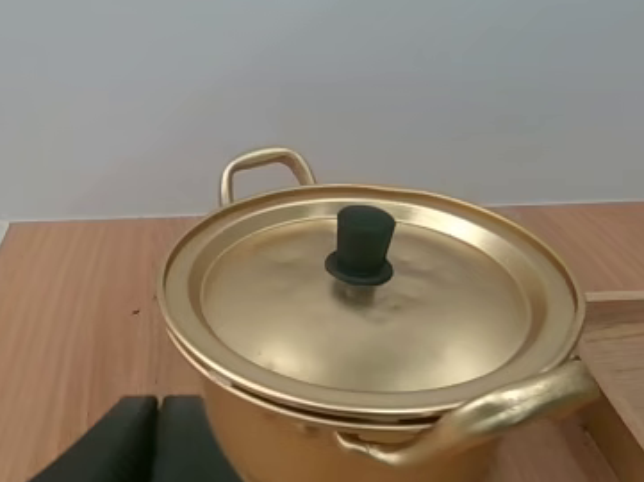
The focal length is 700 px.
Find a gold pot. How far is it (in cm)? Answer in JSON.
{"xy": [371, 331], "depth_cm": 25.3}
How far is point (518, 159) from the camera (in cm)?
48.2
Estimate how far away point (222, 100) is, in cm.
45.4
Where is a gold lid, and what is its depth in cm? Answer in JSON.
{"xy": [478, 313], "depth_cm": 26.4}
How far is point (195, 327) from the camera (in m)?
0.262
